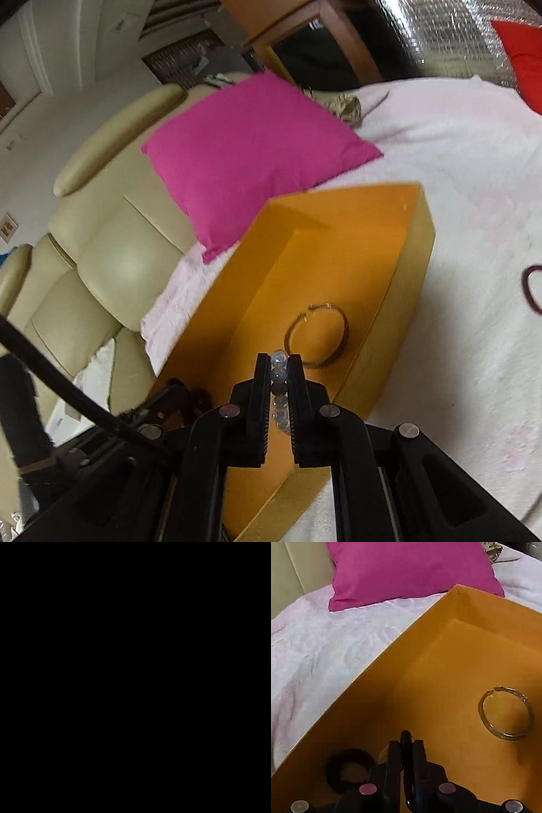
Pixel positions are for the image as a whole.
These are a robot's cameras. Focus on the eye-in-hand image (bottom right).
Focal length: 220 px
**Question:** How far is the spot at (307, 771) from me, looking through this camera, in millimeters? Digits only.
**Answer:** 145

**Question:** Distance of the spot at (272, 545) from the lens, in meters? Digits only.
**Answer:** 0.303

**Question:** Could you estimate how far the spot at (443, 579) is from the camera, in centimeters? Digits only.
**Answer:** 37.7

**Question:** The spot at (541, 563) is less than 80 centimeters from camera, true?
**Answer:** yes

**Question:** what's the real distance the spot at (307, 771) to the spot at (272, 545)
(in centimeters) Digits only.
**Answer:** 41.1

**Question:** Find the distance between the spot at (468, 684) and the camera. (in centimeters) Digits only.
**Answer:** 23.2

